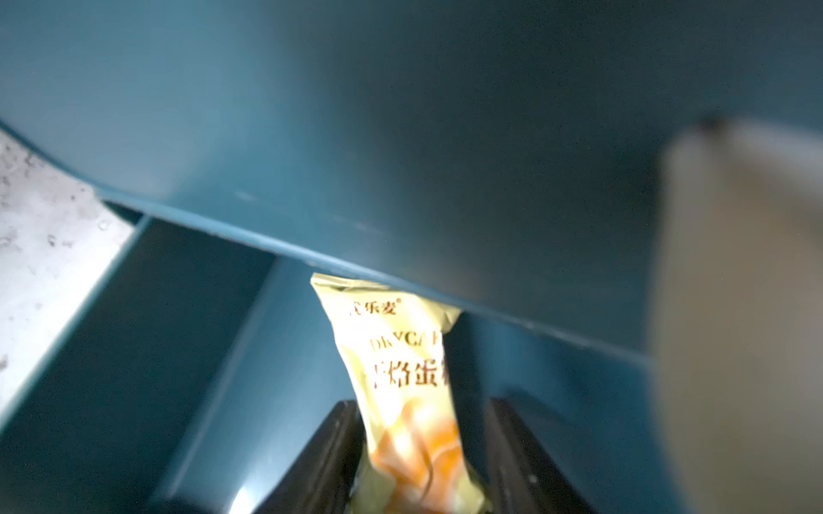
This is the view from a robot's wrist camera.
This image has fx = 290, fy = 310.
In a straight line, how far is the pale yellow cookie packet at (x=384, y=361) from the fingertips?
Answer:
1.1 inches.
